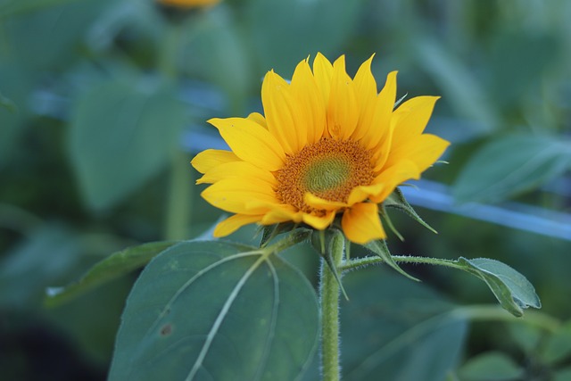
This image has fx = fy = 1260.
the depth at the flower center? 60.0 cm
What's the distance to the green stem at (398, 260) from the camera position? 57.4 cm
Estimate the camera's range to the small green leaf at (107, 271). 63.5 cm
